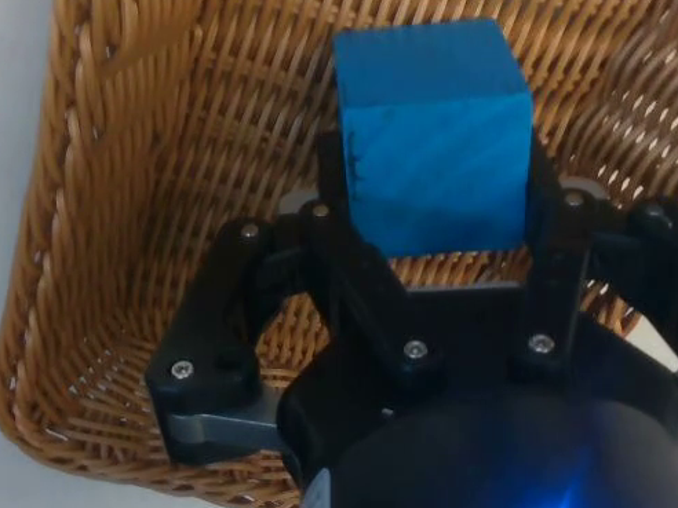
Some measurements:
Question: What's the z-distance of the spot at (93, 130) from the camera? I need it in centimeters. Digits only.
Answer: 22.7

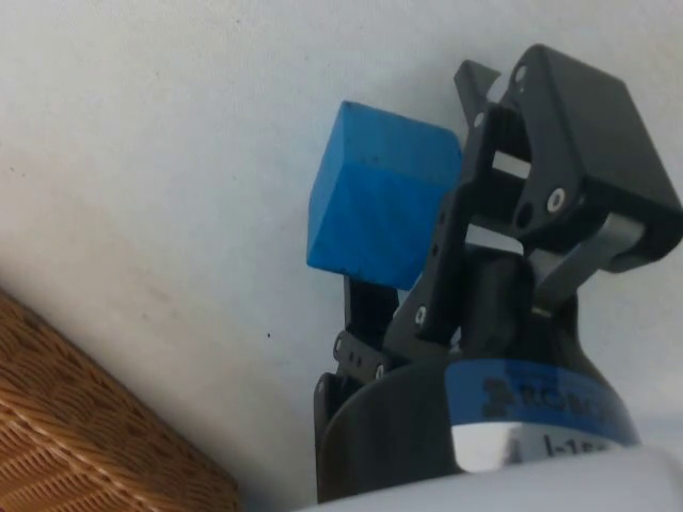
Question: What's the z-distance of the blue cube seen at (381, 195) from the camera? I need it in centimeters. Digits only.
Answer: 22.8

